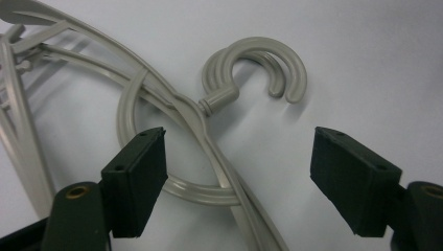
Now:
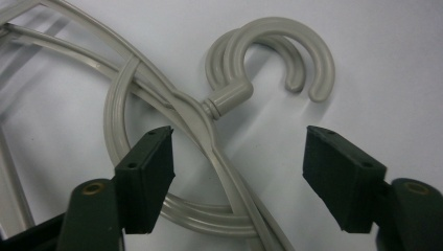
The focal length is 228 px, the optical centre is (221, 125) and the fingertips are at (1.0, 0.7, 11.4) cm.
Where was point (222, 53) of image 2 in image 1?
[214, 66]
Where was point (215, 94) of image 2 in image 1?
[208, 96]
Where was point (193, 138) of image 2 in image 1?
[191, 133]
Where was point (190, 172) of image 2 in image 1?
[187, 162]
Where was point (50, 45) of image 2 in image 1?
[75, 60]
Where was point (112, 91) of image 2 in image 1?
[124, 95]
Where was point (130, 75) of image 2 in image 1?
[139, 82]
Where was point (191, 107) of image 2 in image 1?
[189, 106]
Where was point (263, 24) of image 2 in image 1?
[247, 42]
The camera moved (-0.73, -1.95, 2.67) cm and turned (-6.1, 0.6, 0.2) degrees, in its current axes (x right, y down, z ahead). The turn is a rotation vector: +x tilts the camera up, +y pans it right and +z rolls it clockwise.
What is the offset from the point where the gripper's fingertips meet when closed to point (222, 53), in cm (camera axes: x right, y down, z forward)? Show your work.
Same point in image 1: (214, 66)
Lens distortion: small
Without the rotation = (214, 66) rotated by (6.1, -0.6, -0.2) degrees = (211, 39)
Parallax in y = 39 − 53 = -14 px
Pixels from centre = 39 − 125 = -86 px
Depth = (focal length × move down − pixels from centre × move ahead) / parallax = (228 × (-1.95) − (-86) × 2.67) / (-14) = (-444.6 − (-229.62)) / (-14) = -214.98 / (-14) = 15.4 cm
Right of the camera = (x − centre x) × depth / focal length = (222 − 221) × 15.4 / 228 = 0.1 cm
Down from the camera = (y − centre y) × depth / focal length = (53 − 125) × 15.4 / 228 = -4.9 cm
From the fingertips = (right, down, depth) − fingertips = (0.1, -4.9, 15.4) − (1.0, 0.7, 11.4) = (-0.9, -5.6, 4.0) cm
If I closed now, would that point be between the fingertips? no
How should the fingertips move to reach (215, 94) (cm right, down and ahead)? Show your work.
Same point in image 1: (208, 96)
Lens distortion: small
Without the rotation = (208, 96) rotated by (6.1, -0.6, -0.2) degrees = (205, 71)
Parallax in y = 71 − 94 = -23 px
Pixels from centre = 71 − 125 = -54 px
Depth = (focal length × move down − pixels from centre × move ahead) / parallax = (228 × (-1.95) − (-54) × 2.67) / (-23) = (-444.6 − (-144.18)) / (-23) = -300.42 / (-23) = 13.1 cm
Right of the camera = (x − centre x) × depth / focal length = (215 − 221) × 13.1 / 228 = -0.3 cm
Down from the camera = (y − centre y) × depth / focal length = (94 − 125) × 13.1 / 228 = -1.8 cm
From the fingertips = (right, down, depth) − fingertips = (-0.3, -1.8, 13.1) − (1.0, 0.7, 11.4) = (-1.3, -2.5, 1.7) cm
If I closed now, would that point be between the fingertips? no
